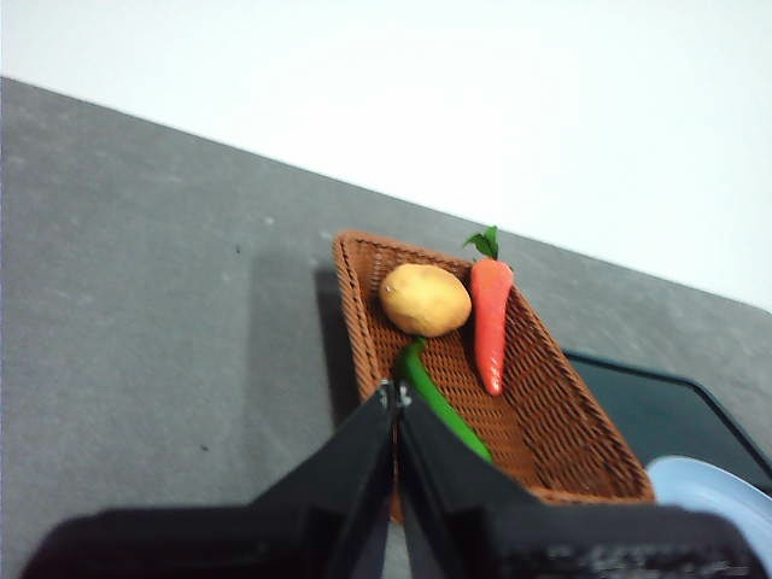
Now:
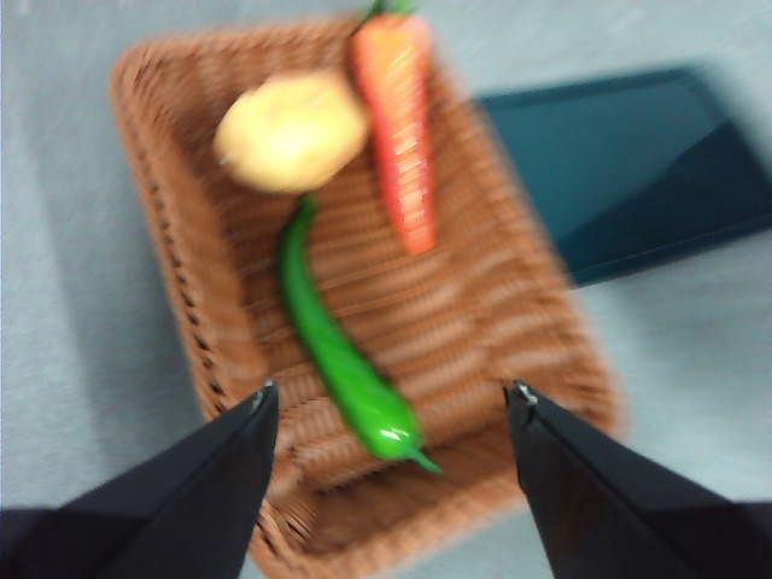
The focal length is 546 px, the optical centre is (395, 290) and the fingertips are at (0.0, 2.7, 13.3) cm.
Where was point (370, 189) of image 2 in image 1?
[463, 356]
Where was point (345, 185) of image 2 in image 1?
[446, 347]
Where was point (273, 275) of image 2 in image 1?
[394, 370]
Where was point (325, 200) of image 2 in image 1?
[432, 350]
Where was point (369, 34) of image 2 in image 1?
[483, 265]
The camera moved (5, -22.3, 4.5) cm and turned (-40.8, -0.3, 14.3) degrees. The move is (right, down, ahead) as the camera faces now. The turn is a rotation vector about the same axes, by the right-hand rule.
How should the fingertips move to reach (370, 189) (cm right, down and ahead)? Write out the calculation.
Match in image 1: (463, 356)
Lens distortion: small
With the camera's turn undone = (463, 356) rotated by (40.8, 0.3, -14.3) degrees = (440, -98)
Parallax in y = -98 - 189 = -287 px
Pixels from centre = -98 - 290 = -388 px
Depth = (focal length * move down - pixels from centre * move ahead) / parallax = (546 * (-22.3) - (-388) * 4.5) / (-287) = (-12175.8 - (-1746)) / (-287) = -10429.8 / (-287) = 36.3 cm
Right of the camera = (x - centre x) * depth / focal length = (370 - 395) * 36.3 / 546 = -1.7 cm
Down from the camera = (y - centre y) * depth / focal length = (189 - 290) * 36.3 / 546 = -6.7 cm
Offset = (right, down, depth) - fingertips = (-1.7, -6.7, 36.3) - (0.0, 2.7, 13.3) = (-1.7, -9.4, 23.0) cm
Between the fingers? no
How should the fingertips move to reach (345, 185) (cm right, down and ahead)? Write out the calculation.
Match in image 1: (446, 347)
Lens distortion: small
With the camera's turn undone = (446, 347) rotated by (40.8, 0.3, -14.3) degrees = (418, -105)
Parallax in y = -105 - 185 = -290 px
Pixels from centre = -105 - 290 = -395 px
Depth = (focal length * move down - pixels from centre * move ahead) / parallax = (546 * (-22.3) - (-395) * 4.5) / (-290) = (-12175.8 - (-1777.5)) / (-290) = -10398.3 / (-290) = 35.9 cm
Right of the camera = (x - centre x) * depth / focal length = (345 - 395) * 35.9 / 546 = -3.3 cm
Down from the camera = (y - centre y) * depth / focal length = (185 - 290) * 35.9 / 546 = -6.9 cm
Offset = (right, down, depth) - fingertips = (-3.3, -6.9, 35.9) - (0.0, 2.7, 13.3) = (-3.3, -9.6, 22.6) cm
Between the fingers? no
